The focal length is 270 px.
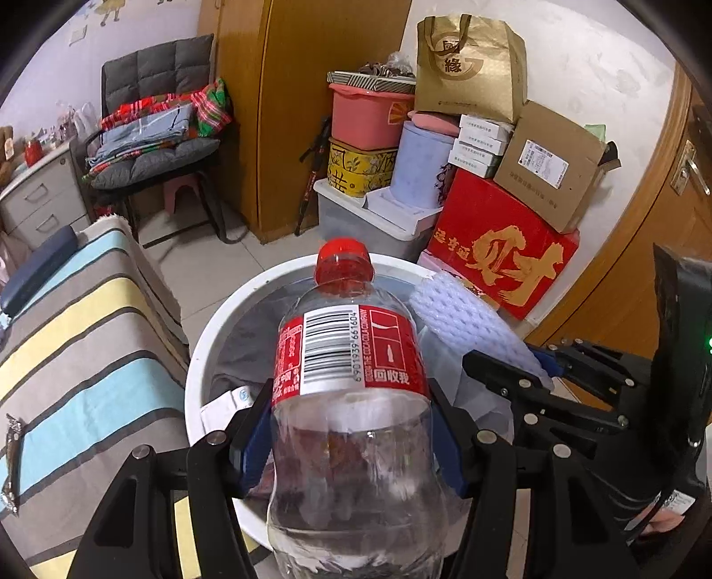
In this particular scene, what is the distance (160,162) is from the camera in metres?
0.51

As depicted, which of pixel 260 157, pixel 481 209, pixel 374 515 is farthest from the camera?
pixel 260 157

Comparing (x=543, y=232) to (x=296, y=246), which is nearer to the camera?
(x=543, y=232)

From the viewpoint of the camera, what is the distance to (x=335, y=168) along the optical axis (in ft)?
2.68

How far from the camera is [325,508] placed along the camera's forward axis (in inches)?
2.49

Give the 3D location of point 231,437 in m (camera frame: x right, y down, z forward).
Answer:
(-0.039, 0.041, 0.075)

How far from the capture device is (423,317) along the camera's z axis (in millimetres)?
175

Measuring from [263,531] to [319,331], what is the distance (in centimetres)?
10.5

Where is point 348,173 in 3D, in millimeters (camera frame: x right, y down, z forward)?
(-15, -439, 791)

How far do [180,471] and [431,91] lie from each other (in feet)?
2.69

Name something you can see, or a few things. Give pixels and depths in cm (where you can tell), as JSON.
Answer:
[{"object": "sleeve", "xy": [463, 321], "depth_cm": 15.8}, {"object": "empty clear plastic bottle", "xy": [352, 401]}, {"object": "wrapper", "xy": [11, 463]}, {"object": "striped bed", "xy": [80, 348]}, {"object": "white trash bin", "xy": [200, 352], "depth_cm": 15.2}]

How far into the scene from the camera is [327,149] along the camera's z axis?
813 millimetres

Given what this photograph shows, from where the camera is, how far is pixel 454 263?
2.573 feet

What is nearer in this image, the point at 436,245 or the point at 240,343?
the point at 240,343

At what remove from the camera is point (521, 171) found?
505 millimetres

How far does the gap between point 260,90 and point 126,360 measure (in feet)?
2.44

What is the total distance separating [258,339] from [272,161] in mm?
738

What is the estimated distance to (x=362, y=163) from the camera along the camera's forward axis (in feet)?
2.46
